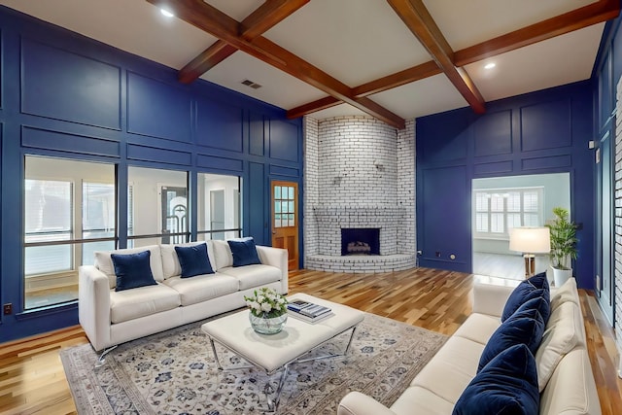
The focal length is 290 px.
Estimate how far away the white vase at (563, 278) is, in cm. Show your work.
Endpoints: (557, 267), (557, 287)
Physical size: about 29.2 cm
Size in the image = 287 - 267 = 20 px
Distance from the camera = focal length * physical size / size in the image = 290 * 29.2 / 20 = 423.4 cm
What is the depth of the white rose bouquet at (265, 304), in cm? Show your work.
Endpoints: (245, 302), (287, 302)
Physical size: about 30.7 cm
Size in the image = 287 - 245 = 42 px
Distance from the camera = focal length * physical size / size in the image = 290 * 30.7 / 42 = 212.0 cm
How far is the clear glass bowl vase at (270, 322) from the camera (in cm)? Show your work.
Endpoints: (248, 319), (287, 320)
Physical size: about 27.7 cm
Size in the image = sqrt((287 - 248)^2 + (320 - 319)^2) = 39 px
Distance from the camera = focal length * physical size / size in the image = 290 * 27.7 / 39 = 206.0 cm
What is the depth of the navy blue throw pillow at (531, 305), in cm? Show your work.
Endpoints: (513, 312), (548, 321)
Physical size: about 18.6 cm
Size in the image = sqrt((548 - 513)^2 + (321 - 312)^2) = 36 px
Distance from the camera = focal length * physical size / size in the image = 290 * 18.6 / 36 = 149.8 cm
